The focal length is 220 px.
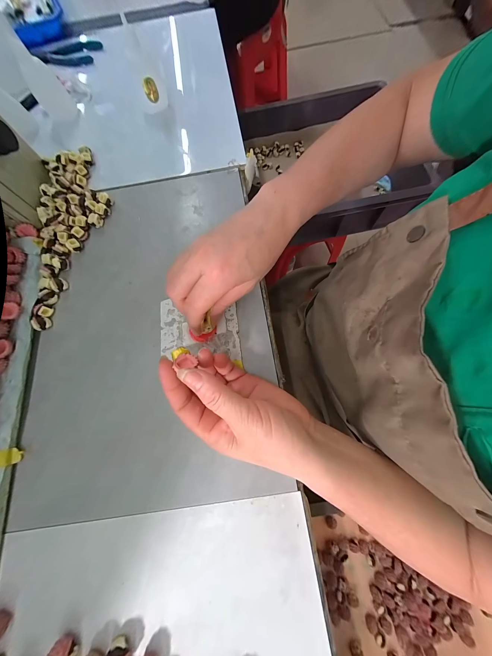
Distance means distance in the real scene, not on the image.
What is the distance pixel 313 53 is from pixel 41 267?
7.692ft

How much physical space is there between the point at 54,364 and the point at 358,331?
339mm

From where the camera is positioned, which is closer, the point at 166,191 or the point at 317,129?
the point at 166,191

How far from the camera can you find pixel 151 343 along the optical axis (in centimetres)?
25.0

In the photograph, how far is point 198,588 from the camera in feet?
0.613

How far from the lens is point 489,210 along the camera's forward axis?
0.135 m

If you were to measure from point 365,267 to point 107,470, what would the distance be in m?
0.333

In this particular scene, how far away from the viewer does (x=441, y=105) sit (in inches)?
7.58

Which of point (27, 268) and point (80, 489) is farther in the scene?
point (27, 268)

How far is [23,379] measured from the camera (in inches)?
9.16

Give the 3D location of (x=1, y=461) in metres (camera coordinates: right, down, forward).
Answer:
(-0.239, 0.131, 0.211)

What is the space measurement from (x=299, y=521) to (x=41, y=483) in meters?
0.252

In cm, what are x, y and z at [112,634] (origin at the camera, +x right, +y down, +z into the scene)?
(-11.2, 25.7, 18.1)

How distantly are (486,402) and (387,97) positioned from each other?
0.279 metres

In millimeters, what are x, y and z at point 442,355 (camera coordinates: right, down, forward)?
(143, 20, 157)

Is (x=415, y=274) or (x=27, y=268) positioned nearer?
(x=415, y=274)

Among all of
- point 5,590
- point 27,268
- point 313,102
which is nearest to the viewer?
point 5,590

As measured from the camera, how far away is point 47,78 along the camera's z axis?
0.310 metres

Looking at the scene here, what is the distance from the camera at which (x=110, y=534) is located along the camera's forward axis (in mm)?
201

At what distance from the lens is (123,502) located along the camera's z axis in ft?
0.682

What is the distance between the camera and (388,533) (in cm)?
18.5

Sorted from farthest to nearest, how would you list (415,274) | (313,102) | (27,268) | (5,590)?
(313,102)
(27,268)
(5,590)
(415,274)

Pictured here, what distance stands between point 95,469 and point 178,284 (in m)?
0.202
